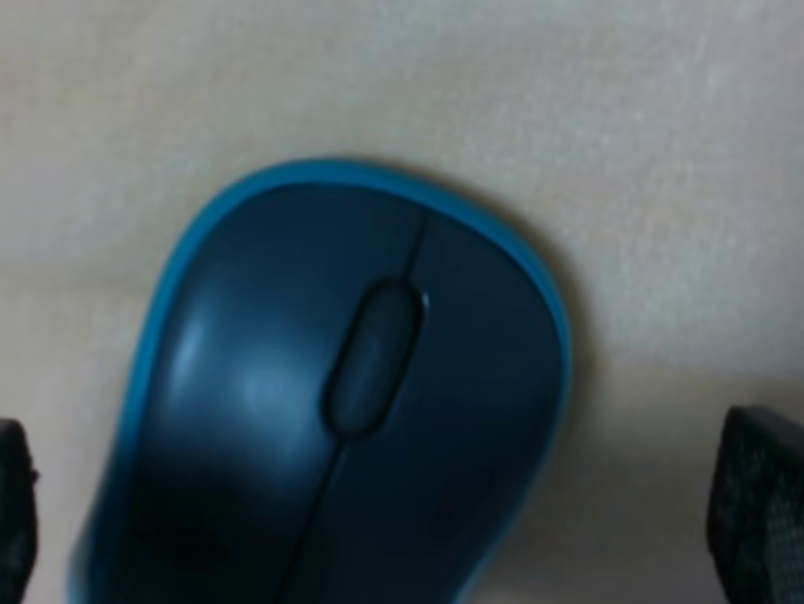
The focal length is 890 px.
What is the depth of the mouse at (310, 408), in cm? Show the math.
Real size ~ 5.9 cm
Opposite edges: (135, 355), (536, 478)
Size in the image = sqrt((536 - 135)**2 + (478 - 355)**2) = 419 px
Distance = focal length * real size / size in the image = 890 * 5.9 / 419 = 12.5 cm
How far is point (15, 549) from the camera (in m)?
0.117
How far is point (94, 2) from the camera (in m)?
0.127
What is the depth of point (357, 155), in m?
0.132
